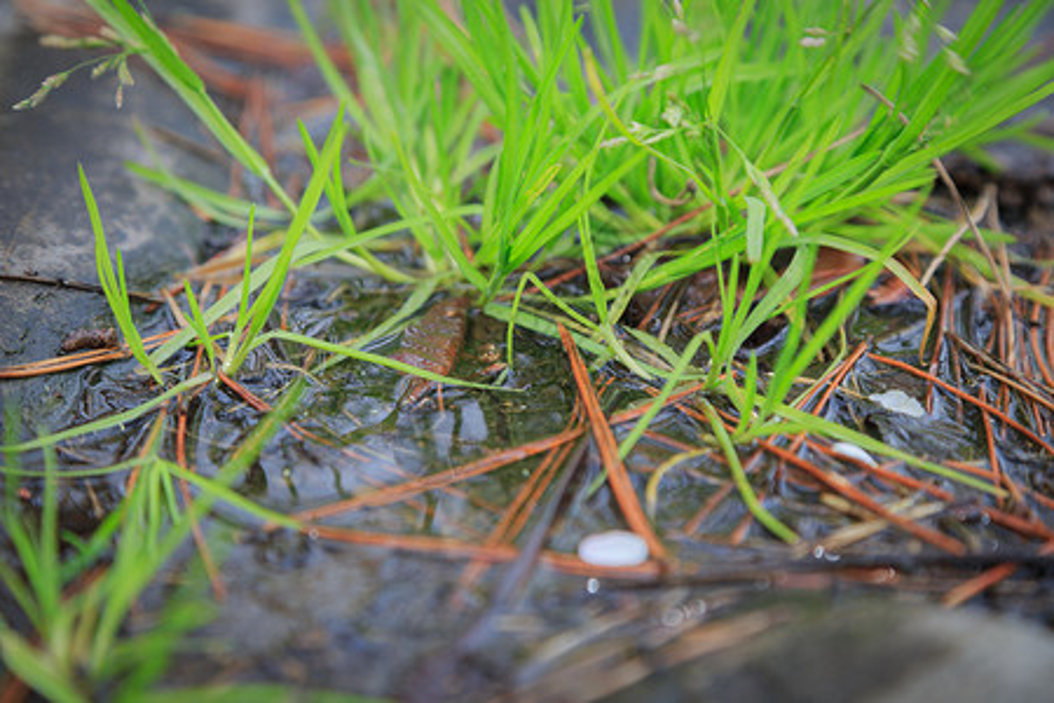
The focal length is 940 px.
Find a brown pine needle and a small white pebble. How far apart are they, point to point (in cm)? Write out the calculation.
Brown pine needle: at (439, 479), depth ≈ 14.1 cm
Small white pebble: at (614, 549), depth ≈ 12.8 cm
Difference in the image plane ≈ 2.6 cm
Depth difference = 14.1 - 12.8 = 1.3 cm
Straight-line distance = √(difference in the image plane² + depth difference²) = √(2.6² + 1.3²) = 2.9 cm
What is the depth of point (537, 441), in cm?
14.8
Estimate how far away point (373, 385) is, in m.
0.159
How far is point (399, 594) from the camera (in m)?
0.124
